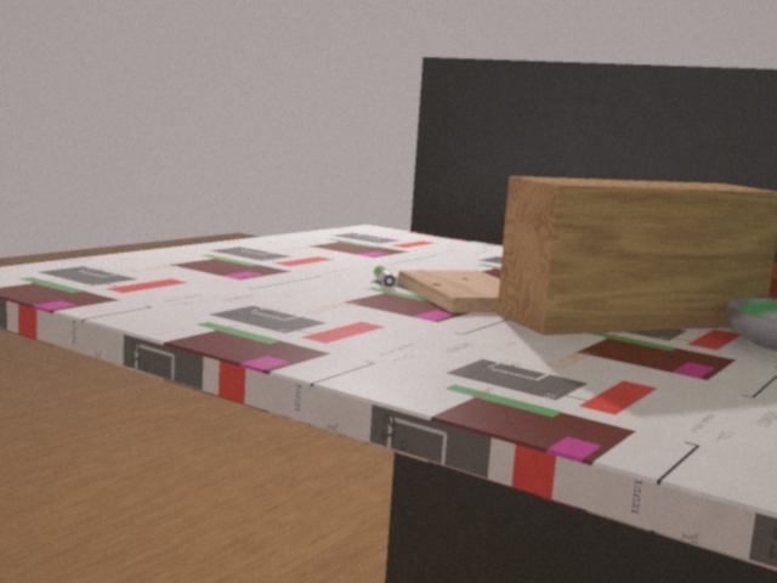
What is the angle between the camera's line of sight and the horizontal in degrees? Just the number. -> 11
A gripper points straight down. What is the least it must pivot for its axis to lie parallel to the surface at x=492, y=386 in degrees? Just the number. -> 90
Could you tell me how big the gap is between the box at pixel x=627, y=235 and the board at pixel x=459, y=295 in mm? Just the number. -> 7
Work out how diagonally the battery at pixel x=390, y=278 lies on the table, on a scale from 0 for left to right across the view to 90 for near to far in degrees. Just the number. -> 78
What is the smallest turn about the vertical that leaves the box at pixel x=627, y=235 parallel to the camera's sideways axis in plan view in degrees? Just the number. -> 24
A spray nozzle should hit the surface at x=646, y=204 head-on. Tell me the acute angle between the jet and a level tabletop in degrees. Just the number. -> 0
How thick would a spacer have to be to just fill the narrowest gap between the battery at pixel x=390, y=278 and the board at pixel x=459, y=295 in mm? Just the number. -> 8
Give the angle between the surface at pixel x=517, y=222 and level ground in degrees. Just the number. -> 90
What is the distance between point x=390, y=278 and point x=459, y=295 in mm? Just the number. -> 111
